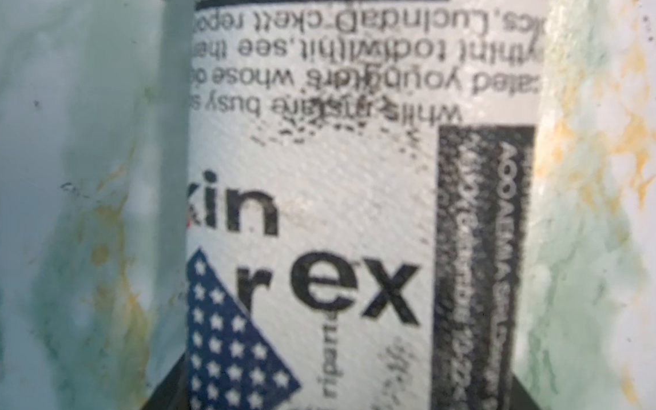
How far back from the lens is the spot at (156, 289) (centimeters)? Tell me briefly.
From the lens, the spot at (156, 289) is about 10.3 centimeters away.
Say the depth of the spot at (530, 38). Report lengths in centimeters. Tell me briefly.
Along the camera's viewing axis, the spot at (530, 38) is 5.7 centimeters out.
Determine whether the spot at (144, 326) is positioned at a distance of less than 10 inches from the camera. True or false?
True
